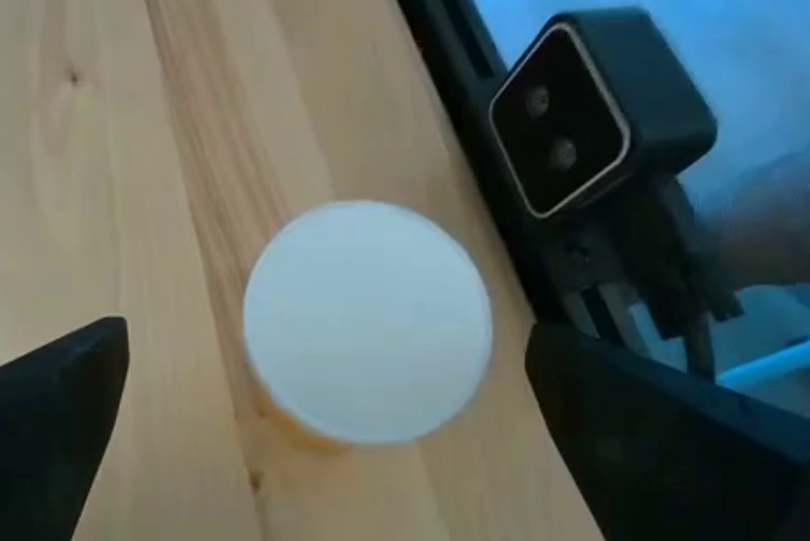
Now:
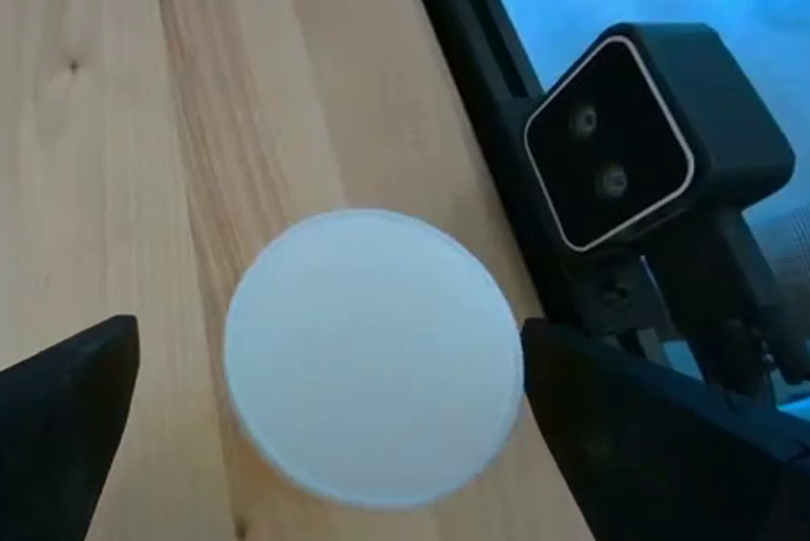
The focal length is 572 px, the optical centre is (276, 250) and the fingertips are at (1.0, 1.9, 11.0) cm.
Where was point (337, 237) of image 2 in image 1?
[332, 229]
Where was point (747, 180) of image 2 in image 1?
[675, 148]
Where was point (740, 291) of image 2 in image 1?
[677, 246]
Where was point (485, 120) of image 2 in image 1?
[455, 102]
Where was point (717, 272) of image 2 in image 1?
[658, 230]
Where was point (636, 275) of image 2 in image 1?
[594, 236]
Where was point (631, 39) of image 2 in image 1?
[572, 26]
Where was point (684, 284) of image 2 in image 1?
[632, 242]
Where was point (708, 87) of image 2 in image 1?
[640, 65]
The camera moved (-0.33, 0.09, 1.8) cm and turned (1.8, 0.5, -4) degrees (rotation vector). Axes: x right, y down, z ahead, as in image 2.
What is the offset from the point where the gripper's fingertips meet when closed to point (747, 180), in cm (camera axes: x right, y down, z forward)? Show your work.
Match in image 1: (675, 148)
Lens distortion: small
With the camera's turn undone = (675, 148) rotated by (-1.8, -0.5, 4) degrees = (671, 195)
Disparity in x = 671 - 747 = -76 px
Pixels from centre = 671 - 276 = 395 px
Depth = (focal length · move right - pixels from centre · move ahead) / disparity = (572 · (-0.33) - 395 · 1.8) / (-76) = (-188.76 - 711) / (-76) = -899.76 / (-76) = 11.8 cm
Right of the camera ≈ 9.9 cm
Down from the camera ≈ -1.5 cm
From the fingertips = (right, down, depth) - fingertips = (9.9, -1.5, 11.8) - (1.0, 1.9, 11.0) = (8.9, -3.4, 0.8) cm
Is that point where the fingertips would close? no
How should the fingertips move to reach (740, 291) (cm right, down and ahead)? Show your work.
Match in image 1: (677, 246)
Lens distortion: small
With the camera's turn undone = (677, 246) rotated by (-1.8, -0.5, 4) degrees = (669, 292)
Disparity in x = 669 - 740 = -71 px
Pixels from centre = 669 - 276 = 393 px
Depth = (focal length · move right - pixels from centre · move ahead) / disparity = (572 · (-0.33) - 393 · 1.8) / (-71) = (-188.76 - 707.4) / (-71) = -896.16 / (-71) = 12.6 cm
Right of the camera ≈ 10.4 cm
Down from the camera ≈ 0.9 cm
From the fingertips = (right, down, depth) - fingertips = (10.4, 0.9, 12.6) - (1.0, 1.9, 11.0) = (9.4, -1.0, 1.6) cm
Is that point where the fingertips would close? no
